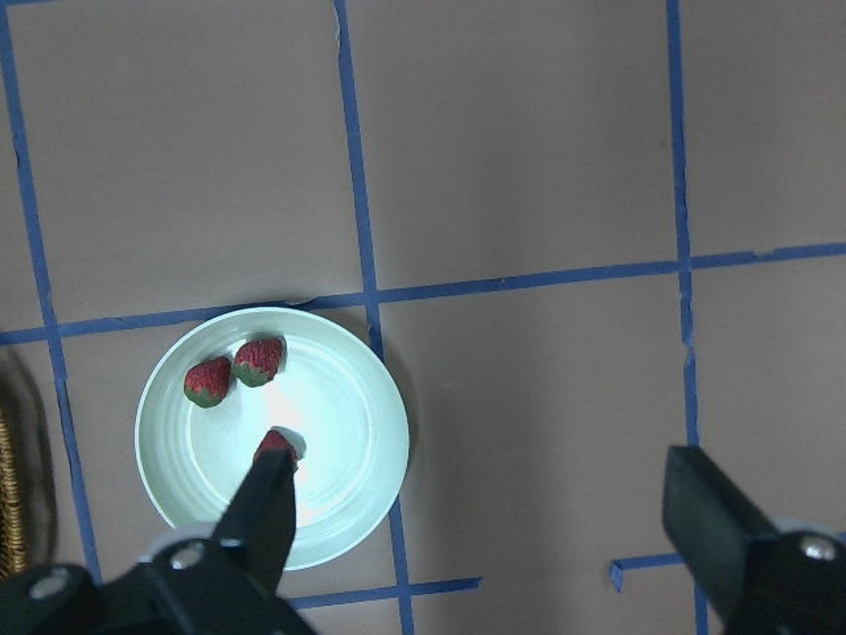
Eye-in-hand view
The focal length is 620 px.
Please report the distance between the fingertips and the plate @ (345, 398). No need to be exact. The plate is 0.32 m away.
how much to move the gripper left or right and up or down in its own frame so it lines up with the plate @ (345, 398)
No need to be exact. It's 0.08 m to the left and 0.09 m down.
